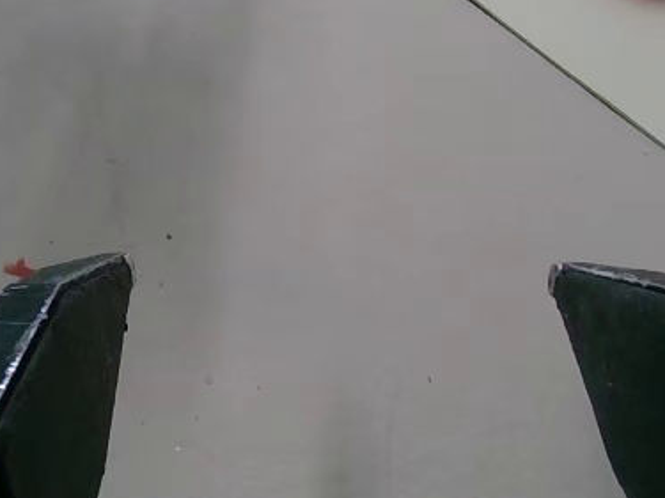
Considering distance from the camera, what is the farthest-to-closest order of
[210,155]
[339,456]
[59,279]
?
1. [210,155]
2. [339,456]
3. [59,279]

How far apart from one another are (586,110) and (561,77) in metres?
0.02

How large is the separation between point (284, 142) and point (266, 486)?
0.12m

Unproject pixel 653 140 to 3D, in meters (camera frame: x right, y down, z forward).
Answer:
(0.107, -0.036, 0.238)

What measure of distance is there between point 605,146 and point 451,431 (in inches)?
4.60

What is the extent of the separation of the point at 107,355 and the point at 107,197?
146 mm

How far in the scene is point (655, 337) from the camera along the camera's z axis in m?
0.08

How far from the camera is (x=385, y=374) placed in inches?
7.24

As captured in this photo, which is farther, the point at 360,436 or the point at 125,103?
the point at 125,103

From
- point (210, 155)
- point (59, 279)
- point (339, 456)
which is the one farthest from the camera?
point (210, 155)

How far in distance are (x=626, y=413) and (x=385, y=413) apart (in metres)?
0.10

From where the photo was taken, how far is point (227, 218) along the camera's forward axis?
0.22 m

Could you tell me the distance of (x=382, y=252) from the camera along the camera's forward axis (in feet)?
0.68

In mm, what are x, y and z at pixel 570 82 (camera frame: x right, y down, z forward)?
(85, -60, 254)

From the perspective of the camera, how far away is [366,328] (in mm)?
192

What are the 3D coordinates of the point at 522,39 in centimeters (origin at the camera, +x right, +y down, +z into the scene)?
(7.3, -8.0, 27.0)

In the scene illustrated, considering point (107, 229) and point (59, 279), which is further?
point (107, 229)

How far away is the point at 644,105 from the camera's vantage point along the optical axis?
24.8 centimetres

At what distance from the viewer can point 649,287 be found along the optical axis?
8.0 cm

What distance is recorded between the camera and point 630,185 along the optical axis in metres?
0.22

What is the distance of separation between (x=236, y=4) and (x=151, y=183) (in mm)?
98

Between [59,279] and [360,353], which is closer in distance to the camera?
[59,279]

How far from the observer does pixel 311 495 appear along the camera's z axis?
165mm
